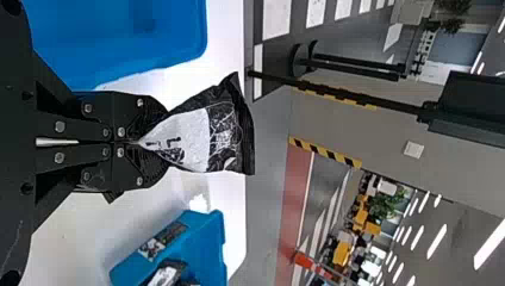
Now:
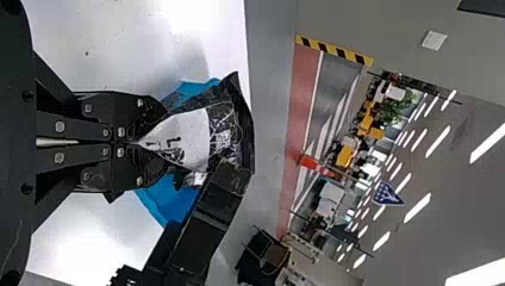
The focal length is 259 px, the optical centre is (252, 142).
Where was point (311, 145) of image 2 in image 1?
[305, 241]
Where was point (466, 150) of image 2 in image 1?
[467, 253]
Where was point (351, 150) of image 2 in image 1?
[348, 247]
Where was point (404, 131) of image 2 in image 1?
[401, 226]
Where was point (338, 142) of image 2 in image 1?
[334, 237]
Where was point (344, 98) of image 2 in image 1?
[337, 192]
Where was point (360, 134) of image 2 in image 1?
[355, 228]
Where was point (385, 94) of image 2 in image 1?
[377, 188]
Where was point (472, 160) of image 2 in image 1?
[476, 265]
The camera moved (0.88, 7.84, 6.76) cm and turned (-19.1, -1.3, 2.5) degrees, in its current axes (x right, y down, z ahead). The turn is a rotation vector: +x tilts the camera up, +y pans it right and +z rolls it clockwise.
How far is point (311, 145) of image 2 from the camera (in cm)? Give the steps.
In image 1: (305, 241)
Lens distortion: small
Without the rotation = (305, 241) rotated by (19.1, 1.3, -2.5) degrees = (310, 148)
Disparity in y = 148 - 145 = 3 px, too small to triangulate
Depth ≈ 571.4 cm
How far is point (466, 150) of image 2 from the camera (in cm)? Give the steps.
In image 1: (467, 253)
Lens distortion: small
Without the rotation = (467, 253) rotated by (19.1, 1.3, -2.5) degrees = (463, 153)
Disparity in x = 463 - 466 = -3 px, too small to triangulate
Depth ≈ 491.6 cm
